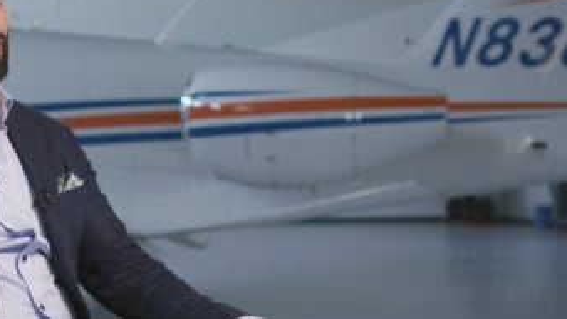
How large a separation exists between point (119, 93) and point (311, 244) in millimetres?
7317

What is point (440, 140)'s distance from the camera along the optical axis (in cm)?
737

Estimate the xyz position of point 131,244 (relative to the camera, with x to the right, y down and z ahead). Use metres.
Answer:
(-0.32, 0.18, 2.23)

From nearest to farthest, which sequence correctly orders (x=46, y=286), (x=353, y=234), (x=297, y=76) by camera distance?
(x=46, y=286), (x=297, y=76), (x=353, y=234)

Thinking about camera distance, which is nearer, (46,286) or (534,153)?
(46,286)

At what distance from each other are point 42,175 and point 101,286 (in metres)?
0.27

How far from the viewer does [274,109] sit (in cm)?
714

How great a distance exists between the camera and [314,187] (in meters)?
7.56

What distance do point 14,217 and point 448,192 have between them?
6.12m

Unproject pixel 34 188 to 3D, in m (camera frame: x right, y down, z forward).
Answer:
(-0.48, 0.06, 2.04)

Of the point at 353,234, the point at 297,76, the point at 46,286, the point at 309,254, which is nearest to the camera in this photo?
the point at 46,286

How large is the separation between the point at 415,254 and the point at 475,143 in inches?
219

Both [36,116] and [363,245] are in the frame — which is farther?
[363,245]

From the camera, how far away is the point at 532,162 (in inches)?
305

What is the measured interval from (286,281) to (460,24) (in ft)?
10.4

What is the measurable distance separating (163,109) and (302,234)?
9.39 m

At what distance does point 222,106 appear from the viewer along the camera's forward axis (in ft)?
23.6

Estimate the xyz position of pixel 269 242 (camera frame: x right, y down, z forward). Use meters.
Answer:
(-0.20, 1.14, 14.82)

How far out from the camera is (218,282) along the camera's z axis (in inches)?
381

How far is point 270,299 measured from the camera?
28.0 ft

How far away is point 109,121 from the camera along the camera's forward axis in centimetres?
759

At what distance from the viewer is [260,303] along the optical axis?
27.3ft
